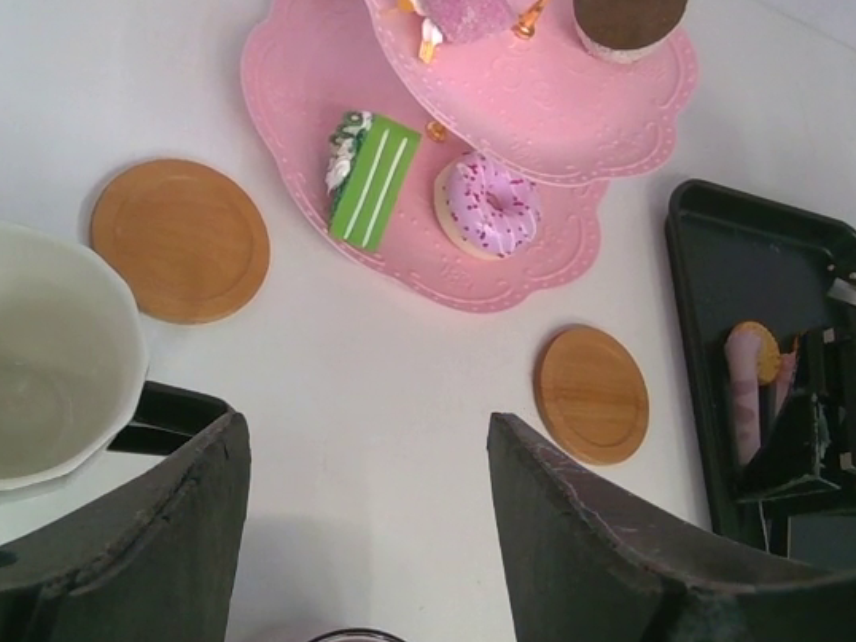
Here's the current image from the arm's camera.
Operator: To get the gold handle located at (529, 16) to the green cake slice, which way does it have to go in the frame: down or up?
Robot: down
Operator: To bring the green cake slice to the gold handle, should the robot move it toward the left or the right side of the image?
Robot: right
